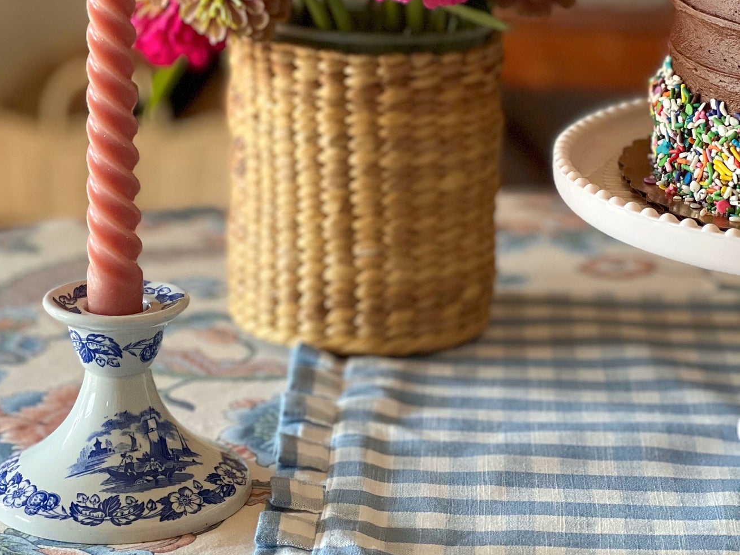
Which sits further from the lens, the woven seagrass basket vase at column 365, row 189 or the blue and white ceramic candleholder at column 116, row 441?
That's the woven seagrass basket vase.
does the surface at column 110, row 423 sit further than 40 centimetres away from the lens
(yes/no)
Yes
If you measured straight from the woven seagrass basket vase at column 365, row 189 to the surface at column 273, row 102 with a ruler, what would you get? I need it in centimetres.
Estimated: 6.2 centimetres.
